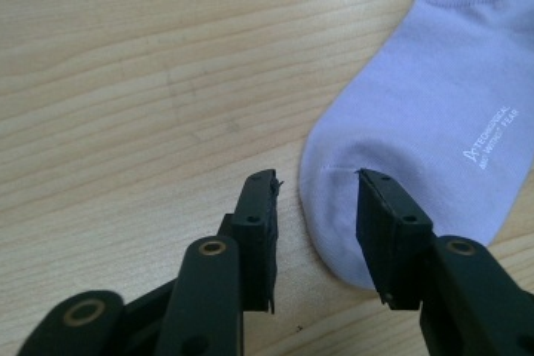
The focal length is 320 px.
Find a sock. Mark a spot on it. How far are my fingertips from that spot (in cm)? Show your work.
Where the fingertips would meet: at (312, 199), depth ≈ 11.4 cm
Sock: at (438, 119), depth ≈ 14.3 cm
Forward = object depth - fingertip depth = 14.3 - 11.4 = 2.9 cm
Right of the fingertips ≈ 5.9 cm
Down from the fingertips ≈ -3.4 cm
Straight-line distance = √(forward² + right² + down²) = √(2.9² + 5.9² + (-3.4)²) = 7.4 cm
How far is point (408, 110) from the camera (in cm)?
14.2
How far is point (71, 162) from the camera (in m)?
0.125
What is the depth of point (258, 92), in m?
0.143
